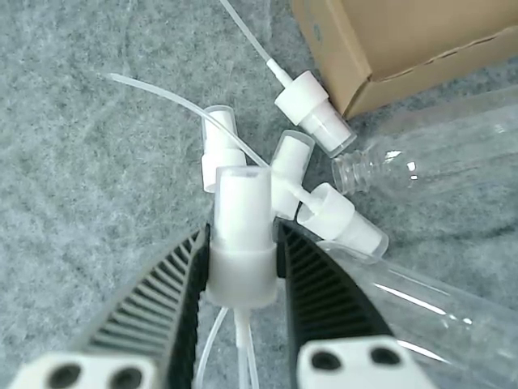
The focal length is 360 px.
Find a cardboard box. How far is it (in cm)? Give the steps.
Location: (388, 41)
Edge pixels: (314, 59), (507, 59)
Span in the image = 507 - 314 = 193 px
True span ≈ 9.3 cm
Distance from the camera = focal length * true span / span in the image = 360 * 9.3 / 193 = 17.3 cm
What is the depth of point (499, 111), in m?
0.175
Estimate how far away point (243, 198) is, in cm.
12.3
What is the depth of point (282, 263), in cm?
12.4
